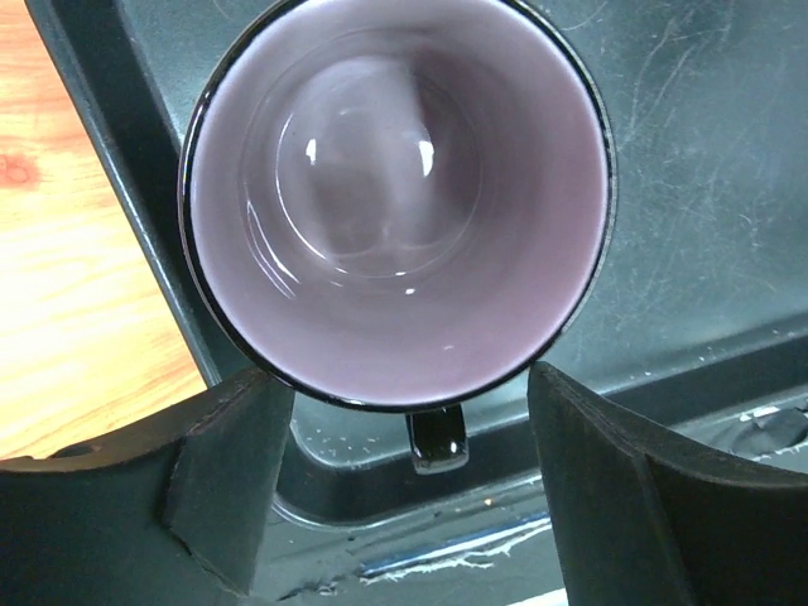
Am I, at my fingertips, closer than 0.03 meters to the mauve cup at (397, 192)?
Nope.
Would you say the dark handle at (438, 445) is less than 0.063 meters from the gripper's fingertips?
Yep.
